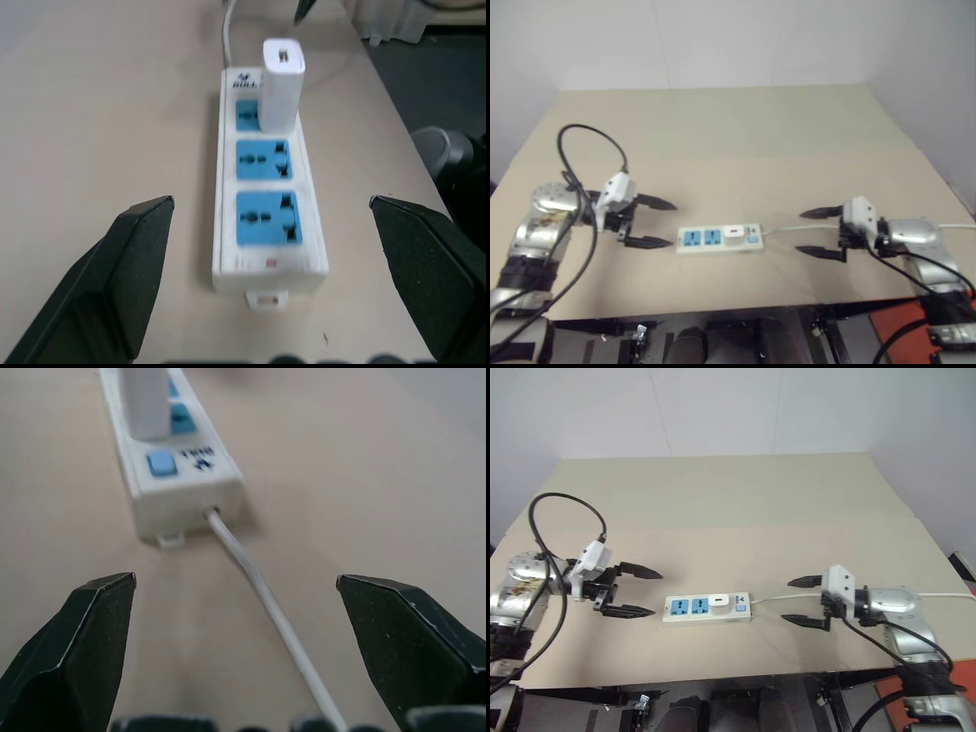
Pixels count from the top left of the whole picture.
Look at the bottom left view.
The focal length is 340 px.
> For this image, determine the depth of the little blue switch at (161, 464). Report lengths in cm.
17.2 cm
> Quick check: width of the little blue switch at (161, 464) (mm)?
14 mm
